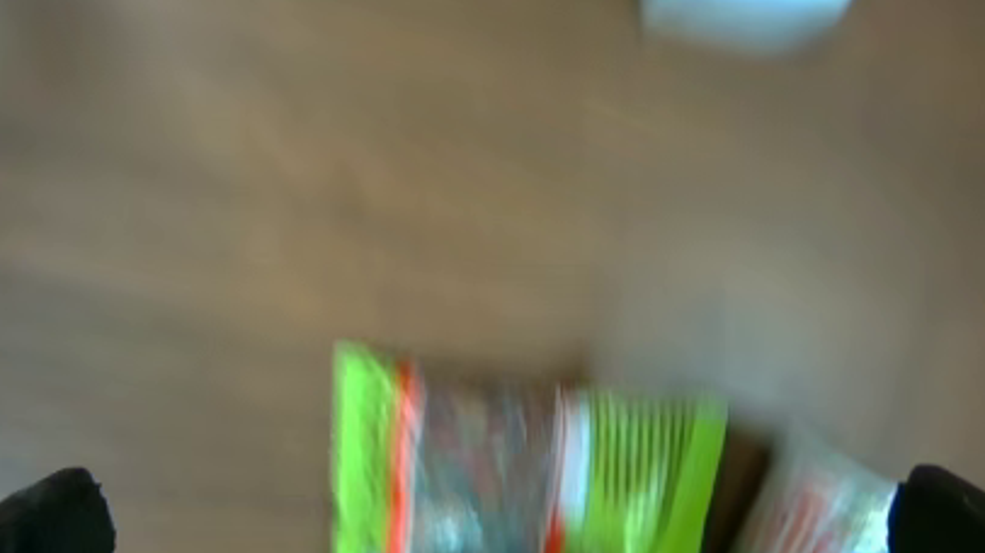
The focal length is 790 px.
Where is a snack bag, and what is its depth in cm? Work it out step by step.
Pixel: (520, 493)
Edge pixels: (337, 505), (703, 521)
Span in the image = √((703 - 337)² + (521 - 505)²) = 366 px
Physical span ≈ 16.6 cm
Depth = focal length × physical span / span in the image = 790 × 16.6 / 366 = 35.8 cm
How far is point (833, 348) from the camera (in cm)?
42.4
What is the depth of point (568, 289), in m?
0.375
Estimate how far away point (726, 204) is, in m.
0.400
